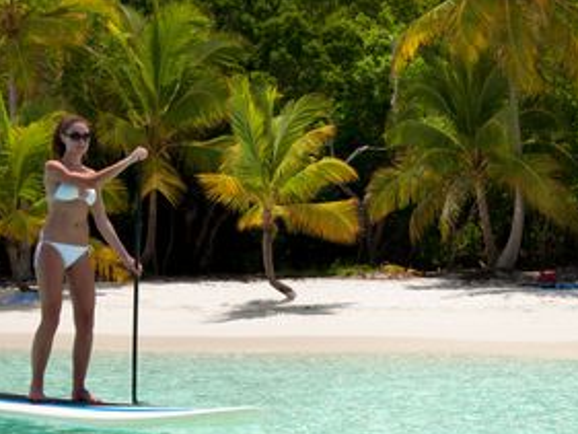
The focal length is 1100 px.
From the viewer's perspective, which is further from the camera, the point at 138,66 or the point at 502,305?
the point at 138,66

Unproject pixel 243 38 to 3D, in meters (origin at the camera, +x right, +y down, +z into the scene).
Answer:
(-0.96, -3.84, 23.55)

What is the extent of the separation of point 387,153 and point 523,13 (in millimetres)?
5804

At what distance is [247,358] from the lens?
11.6m

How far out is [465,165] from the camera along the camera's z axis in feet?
65.0

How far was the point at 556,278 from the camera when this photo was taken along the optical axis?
64.0 ft

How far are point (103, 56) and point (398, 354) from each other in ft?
36.9

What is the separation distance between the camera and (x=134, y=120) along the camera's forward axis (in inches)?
816

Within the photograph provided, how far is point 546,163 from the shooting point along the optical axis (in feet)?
63.4

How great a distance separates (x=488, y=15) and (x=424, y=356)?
9.11m

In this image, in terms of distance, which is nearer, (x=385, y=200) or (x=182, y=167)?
(x=385, y=200)

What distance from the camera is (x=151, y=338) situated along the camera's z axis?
1295cm

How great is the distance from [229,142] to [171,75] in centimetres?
162

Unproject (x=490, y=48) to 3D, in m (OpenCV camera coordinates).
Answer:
(3.64, -3.04, 19.49)

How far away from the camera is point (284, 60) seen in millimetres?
23443

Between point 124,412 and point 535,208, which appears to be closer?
point 124,412

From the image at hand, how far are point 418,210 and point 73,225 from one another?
13570 mm

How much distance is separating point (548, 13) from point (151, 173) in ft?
24.7

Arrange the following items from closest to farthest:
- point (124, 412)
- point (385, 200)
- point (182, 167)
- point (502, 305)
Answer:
point (124, 412) < point (502, 305) < point (385, 200) < point (182, 167)

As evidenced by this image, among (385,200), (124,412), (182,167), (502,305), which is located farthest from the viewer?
(182,167)

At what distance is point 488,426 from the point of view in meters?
7.69

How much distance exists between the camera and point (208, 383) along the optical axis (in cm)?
988

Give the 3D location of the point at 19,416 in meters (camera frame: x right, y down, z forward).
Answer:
(-1.81, 1.34, 7.63)
